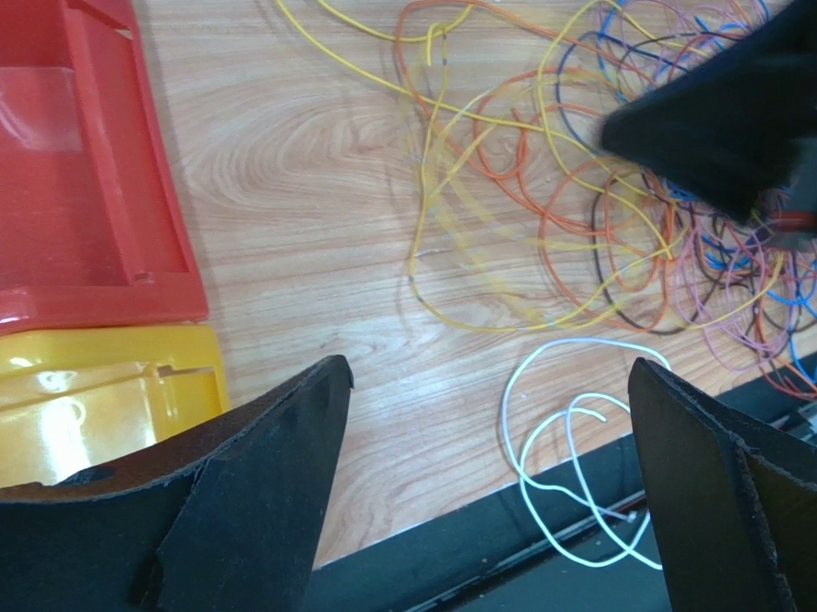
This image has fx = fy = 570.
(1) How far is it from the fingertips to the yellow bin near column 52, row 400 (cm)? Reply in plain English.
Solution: Distance from the fingertips to the yellow bin near column 52, row 400: 14.8 centimeters.
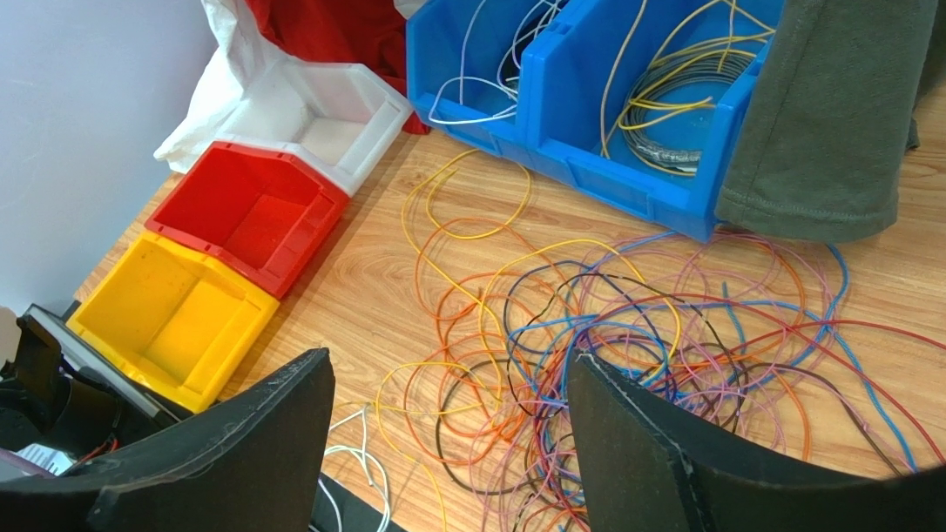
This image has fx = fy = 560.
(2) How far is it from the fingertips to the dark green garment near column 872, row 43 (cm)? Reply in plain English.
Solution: Distance from the fingertips to the dark green garment near column 872, row 43: 23.4 centimeters.
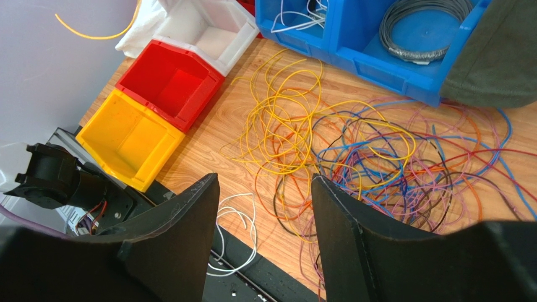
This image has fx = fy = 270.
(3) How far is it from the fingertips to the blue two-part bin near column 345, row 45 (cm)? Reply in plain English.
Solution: Distance from the fingertips to the blue two-part bin near column 345, row 45: 29.7 centimeters.
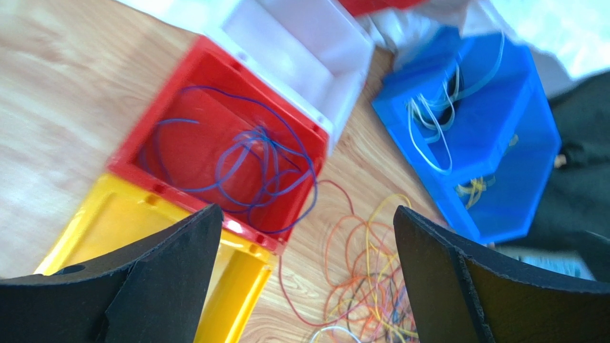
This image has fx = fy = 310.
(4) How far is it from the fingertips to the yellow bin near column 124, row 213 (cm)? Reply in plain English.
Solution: Distance from the fingertips to the yellow bin near column 124, row 213: 20.3 centimeters.
